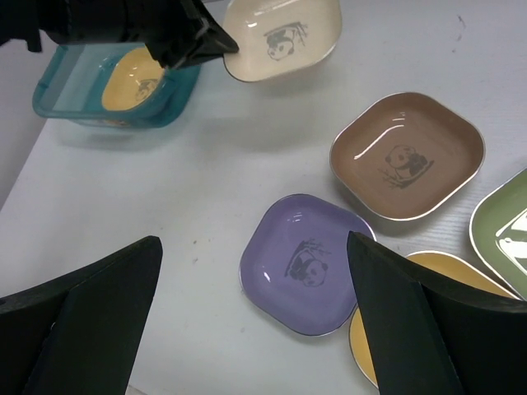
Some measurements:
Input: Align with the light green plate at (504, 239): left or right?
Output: right
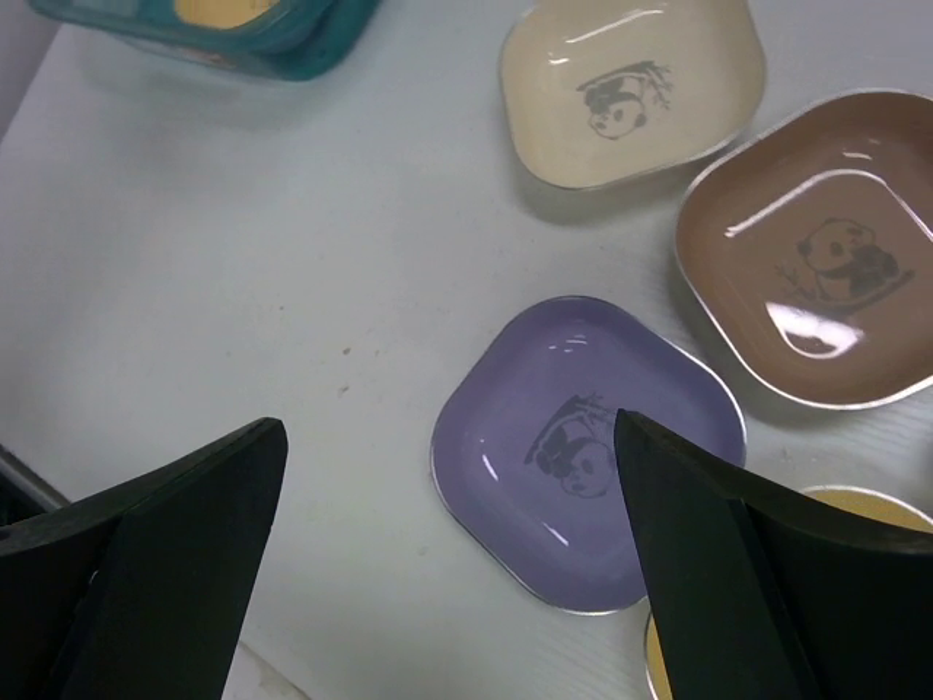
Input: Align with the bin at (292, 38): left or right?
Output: left
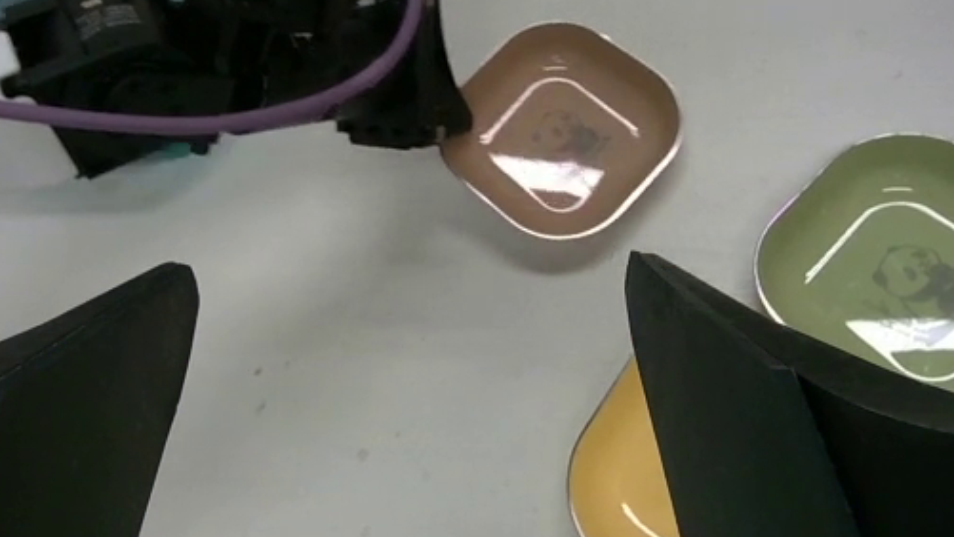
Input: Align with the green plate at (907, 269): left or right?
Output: right
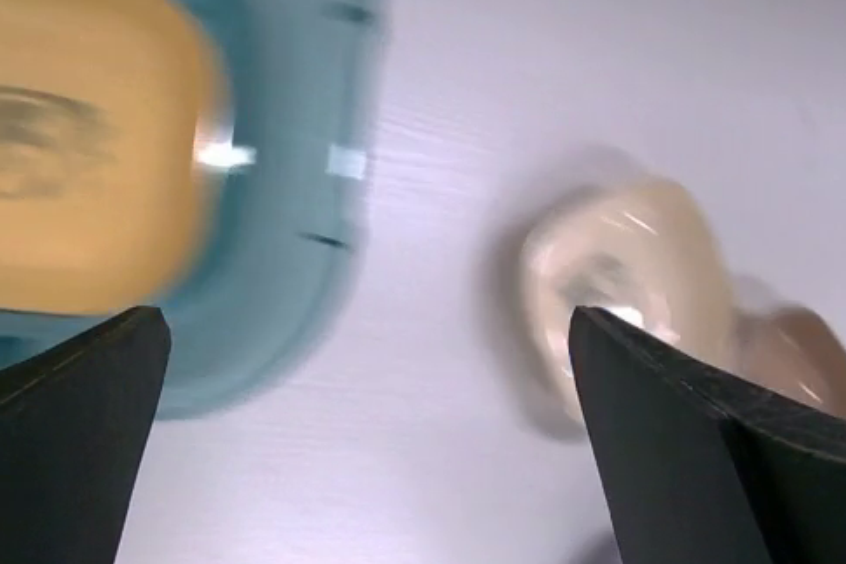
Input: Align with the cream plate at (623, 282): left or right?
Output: right
